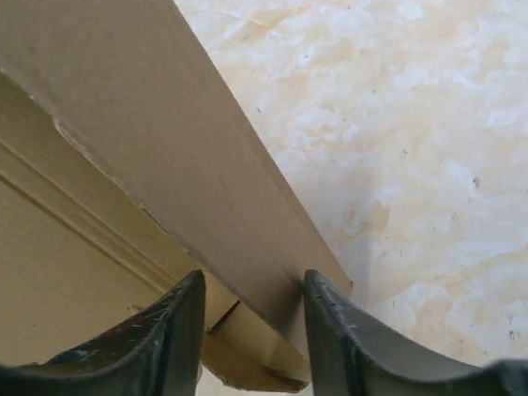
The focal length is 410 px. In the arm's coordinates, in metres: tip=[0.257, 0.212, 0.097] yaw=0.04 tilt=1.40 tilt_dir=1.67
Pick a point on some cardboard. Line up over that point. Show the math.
Cardboard: pixel (23, 252)
Spot straight below the gripper: (254, 278)
Offset right in the picture: about -0.106 m
Offset up in the picture: about 0.021 m
Picture right, in the arm's axes = (cos(yaw), sin(yaw)) = (cos(0.04), sin(0.04)) = (0.999, 0.040)
Picture up, in the arm's axes = (-sin(yaw), cos(yaw)) = (-0.040, 0.999)
Move = offset right * picture right + offset up * picture up = -0.106 * (0.999, 0.040) + 0.021 * (-0.040, 0.999) = (-0.107, 0.017) m
New position = tip + move = (0.257, 0.212) + (-0.107, 0.017) = (0.150, 0.229) m
Length of the move = sqrt((-0.107)^2 + 0.017^2) = 0.108 m
Lined up already (within 0.02 m)? 0.108 >= 0.02, so no
